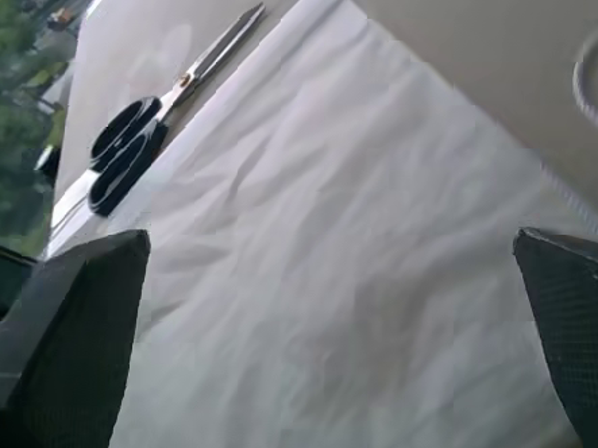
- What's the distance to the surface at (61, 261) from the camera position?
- The surface at (61, 261) sits about 7.7 cm away.
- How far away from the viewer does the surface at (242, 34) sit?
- Looks like 32.5 cm.
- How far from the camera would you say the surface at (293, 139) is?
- It's roughly 23.6 cm from the lens.
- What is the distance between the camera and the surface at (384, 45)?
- About 22.4 cm from the camera.
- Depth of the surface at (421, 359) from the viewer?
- Approximately 14.2 cm.
